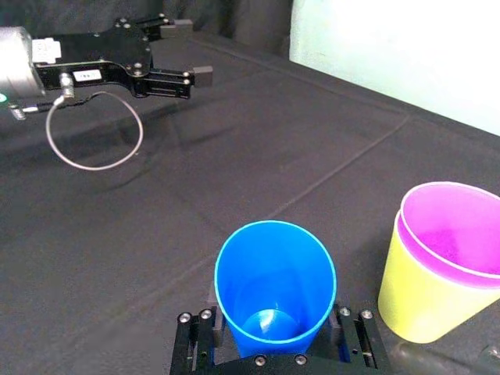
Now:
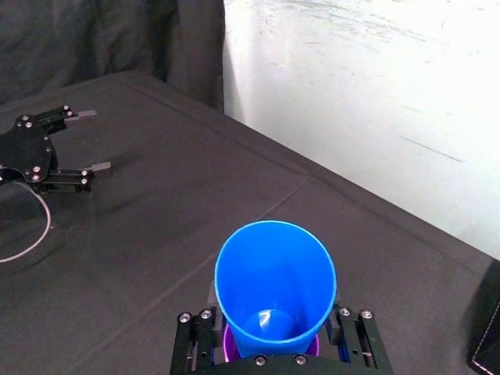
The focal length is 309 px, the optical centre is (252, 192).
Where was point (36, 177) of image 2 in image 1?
[138, 73]
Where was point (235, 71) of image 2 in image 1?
[298, 38]
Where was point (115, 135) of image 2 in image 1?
hidden
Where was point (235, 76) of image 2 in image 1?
[297, 44]
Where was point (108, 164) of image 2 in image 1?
[210, 68]
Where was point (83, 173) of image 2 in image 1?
[185, 75]
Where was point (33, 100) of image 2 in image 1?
hidden
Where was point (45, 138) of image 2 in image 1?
[144, 39]
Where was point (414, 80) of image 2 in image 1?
out of view
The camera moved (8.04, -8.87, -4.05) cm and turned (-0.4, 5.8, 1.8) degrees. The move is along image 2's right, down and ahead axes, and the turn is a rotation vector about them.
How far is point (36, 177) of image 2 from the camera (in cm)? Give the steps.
Same point in image 1: (138, 73)
Lens distortion: small
Corrected for the turn = (138, 73) rotated by (0.4, -5.8, -1.8) degrees = (97, 69)
Shift in y = 69 − 177 = -108 px
Pixels from centre = 69 − 192 = -123 px
Depth = (focal length × move down − pixels from centre × move ahead) / shift = (309 × (-8.87) − (-123) × (-4.05)) / (-108) = (-2740.83 − 498.15) / (-108) = -3238.98 / (-108) = 30.0 cm
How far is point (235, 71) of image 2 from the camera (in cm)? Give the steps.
Same point in image 1: (298, 38)
Lens distortion: small
Corrected for the turn = (298, 38) rotated by (0.4, -5.8, -1.8) degrees = (262, 36)
Shift in y = 36 − 71 = -35 px
Pixels from centre = 36 − 192 = -156 px
Depth = (focal length × move down − pixels from centre × move ahead) / shift = (309 × (-8.87) − (-156) × (-4.05)) / (-35) = (-2740.83 − 631.8) / (-35) = -3372.63 / (-35) = 96.4 cm
